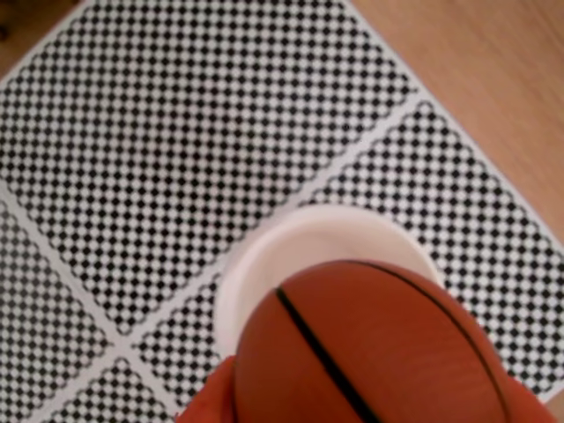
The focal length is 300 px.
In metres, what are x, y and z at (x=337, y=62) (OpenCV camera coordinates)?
(0.038, -0.102, 0.205)

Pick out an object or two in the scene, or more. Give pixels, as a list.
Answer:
- basketball (370, 353)

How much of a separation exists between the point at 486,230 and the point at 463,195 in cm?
2.8

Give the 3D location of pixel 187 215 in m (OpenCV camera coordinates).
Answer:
(-0.064, 0.000, 0.210)

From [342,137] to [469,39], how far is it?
4.18 inches

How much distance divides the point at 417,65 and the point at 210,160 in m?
0.152

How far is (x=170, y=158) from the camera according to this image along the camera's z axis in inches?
8.23

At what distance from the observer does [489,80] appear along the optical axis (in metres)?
0.203

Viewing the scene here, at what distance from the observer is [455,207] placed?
20.5cm

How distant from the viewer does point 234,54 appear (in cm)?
20.6

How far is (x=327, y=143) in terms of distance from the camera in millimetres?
206

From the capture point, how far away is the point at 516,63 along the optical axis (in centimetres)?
20.2

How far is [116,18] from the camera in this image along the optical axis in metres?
0.207

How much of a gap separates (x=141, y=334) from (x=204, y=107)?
0.161 meters

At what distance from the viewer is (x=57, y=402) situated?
21.6 cm
